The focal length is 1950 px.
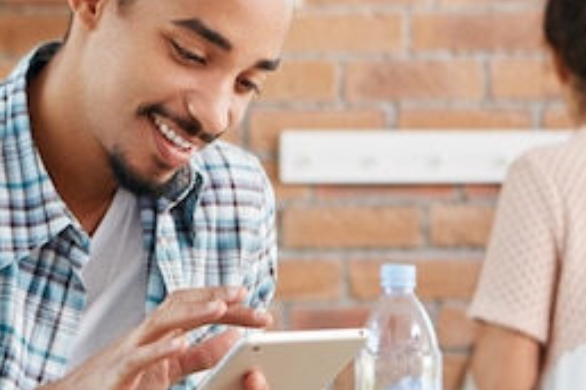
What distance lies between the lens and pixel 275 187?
10.4 feet

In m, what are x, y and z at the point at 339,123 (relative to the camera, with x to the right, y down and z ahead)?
(0.08, -0.12, 3.20)

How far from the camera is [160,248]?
1.76 meters

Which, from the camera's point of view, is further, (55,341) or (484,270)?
(484,270)

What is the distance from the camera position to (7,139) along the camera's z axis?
1.74 m

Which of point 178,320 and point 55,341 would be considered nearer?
point 178,320

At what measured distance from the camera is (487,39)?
126 inches

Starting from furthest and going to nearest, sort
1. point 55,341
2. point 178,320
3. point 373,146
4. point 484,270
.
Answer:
point 373,146 → point 484,270 → point 55,341 → point 178,320

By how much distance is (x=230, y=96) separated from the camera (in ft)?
5.61

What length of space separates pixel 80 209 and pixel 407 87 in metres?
1.44

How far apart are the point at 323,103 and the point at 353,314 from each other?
349 millimetres

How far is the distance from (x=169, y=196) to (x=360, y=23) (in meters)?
1.46

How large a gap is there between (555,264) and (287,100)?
0.85 m

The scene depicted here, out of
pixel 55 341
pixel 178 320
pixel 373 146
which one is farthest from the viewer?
pixel 373 146

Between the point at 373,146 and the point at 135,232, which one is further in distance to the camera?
the point at 373,146

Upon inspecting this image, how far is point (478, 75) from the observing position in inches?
126

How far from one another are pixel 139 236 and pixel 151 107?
0.17 m

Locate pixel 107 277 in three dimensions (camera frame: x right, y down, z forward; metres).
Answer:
(-0.17, 0.08, 1.80)

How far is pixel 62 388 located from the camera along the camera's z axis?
145cm

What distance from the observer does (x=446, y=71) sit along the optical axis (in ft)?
10.5

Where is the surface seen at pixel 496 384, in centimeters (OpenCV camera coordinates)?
(26, 24, 247)

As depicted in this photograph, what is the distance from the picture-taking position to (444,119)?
10.5 feet

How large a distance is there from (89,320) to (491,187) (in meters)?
1.51
